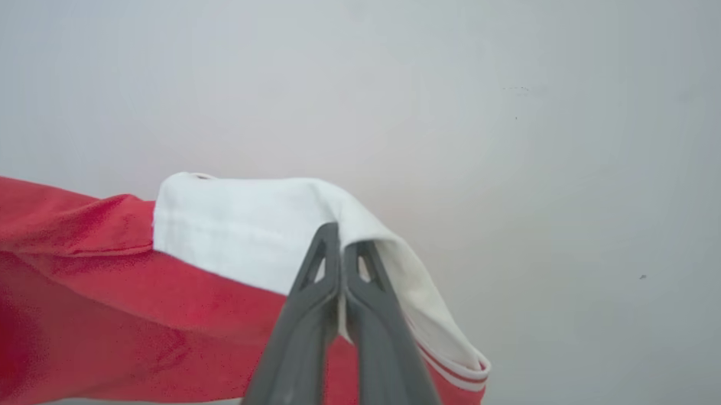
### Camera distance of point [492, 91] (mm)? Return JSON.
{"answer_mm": 339}

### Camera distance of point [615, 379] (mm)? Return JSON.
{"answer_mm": 424}

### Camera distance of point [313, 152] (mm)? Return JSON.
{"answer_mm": 370}

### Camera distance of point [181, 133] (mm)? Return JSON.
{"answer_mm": 378}

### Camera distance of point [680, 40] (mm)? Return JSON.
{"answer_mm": 306}

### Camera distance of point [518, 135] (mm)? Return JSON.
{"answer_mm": 334}

